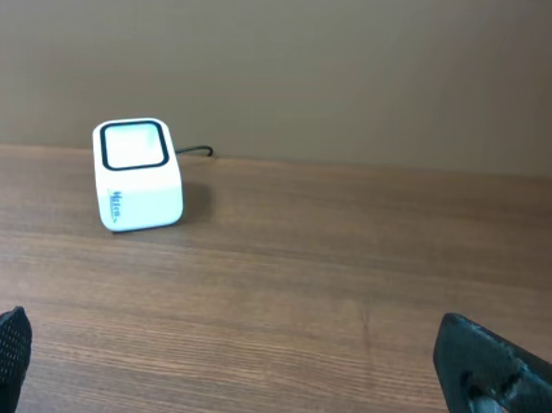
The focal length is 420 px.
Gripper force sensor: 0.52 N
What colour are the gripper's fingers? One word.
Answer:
Black
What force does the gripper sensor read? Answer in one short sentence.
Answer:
The gripper force sensor reads 0.52 N.
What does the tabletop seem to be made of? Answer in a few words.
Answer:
Brown wood or wood laminate
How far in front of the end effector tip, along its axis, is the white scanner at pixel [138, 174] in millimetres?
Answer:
339 millimetres.
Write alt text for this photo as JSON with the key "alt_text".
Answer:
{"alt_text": "A small rounded device with a square panel and a short cable sits on a wooden surface near a plain wall, with gripper fingers at the lower edges."}
